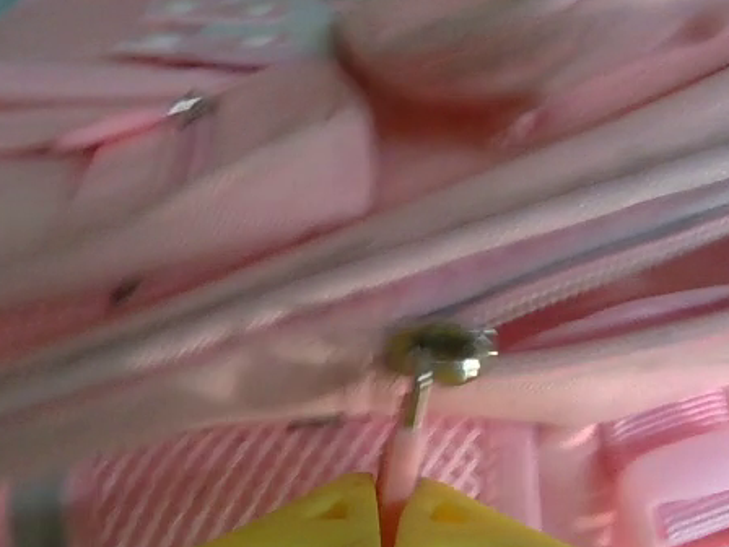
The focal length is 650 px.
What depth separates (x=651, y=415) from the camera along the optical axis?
0.116m

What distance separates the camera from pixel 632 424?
116mm

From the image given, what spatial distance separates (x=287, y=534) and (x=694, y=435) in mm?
81

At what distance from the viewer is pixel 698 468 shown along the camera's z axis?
112 millimetres

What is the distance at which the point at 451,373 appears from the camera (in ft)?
0.314

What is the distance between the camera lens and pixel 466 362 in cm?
9.6

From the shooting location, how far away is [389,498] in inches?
3.29

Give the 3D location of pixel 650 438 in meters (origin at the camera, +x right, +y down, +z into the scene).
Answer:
(0.051, 0.030, 0.115)

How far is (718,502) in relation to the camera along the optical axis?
11.1cm

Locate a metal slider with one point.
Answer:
[445,352]

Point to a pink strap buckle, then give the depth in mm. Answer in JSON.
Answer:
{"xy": [703, 515], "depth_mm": 111}

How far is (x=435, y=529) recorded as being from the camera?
0.075 meters

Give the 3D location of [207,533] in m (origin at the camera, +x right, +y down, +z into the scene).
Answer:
(-0.025, 0.041, 0.101)
